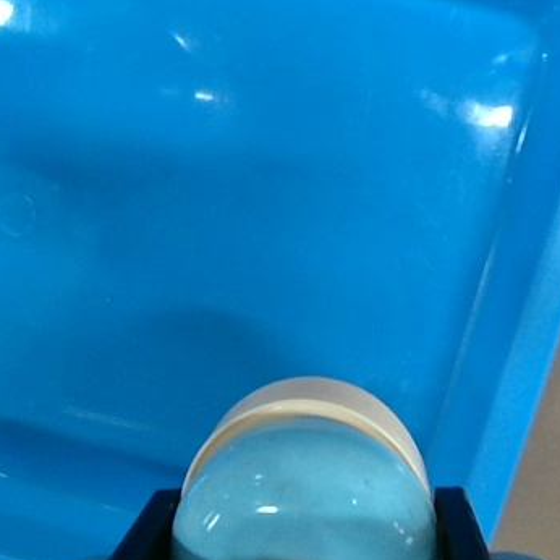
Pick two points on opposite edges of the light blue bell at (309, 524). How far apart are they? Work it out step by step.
Actual size ≈ 5.5 cm
Edge pixels: (173, 524), (436, 524)
Apparent size = 436 − 173 = 263 px
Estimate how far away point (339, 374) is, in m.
0.233
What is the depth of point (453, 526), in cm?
13.3
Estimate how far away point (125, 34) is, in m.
0.216
